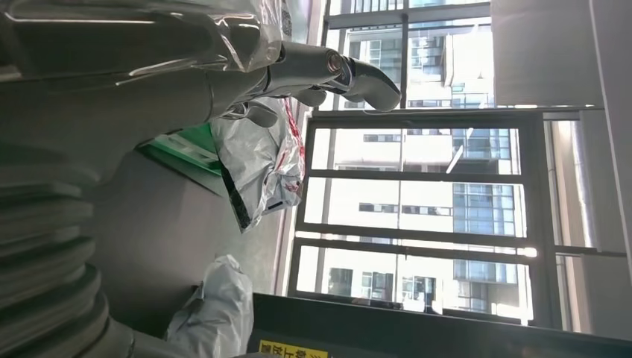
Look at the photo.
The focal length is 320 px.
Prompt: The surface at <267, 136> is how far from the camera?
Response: 14.1 in

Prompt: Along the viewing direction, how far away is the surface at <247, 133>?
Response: 13.6 in

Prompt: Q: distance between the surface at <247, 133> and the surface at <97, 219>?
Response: 6.5 in

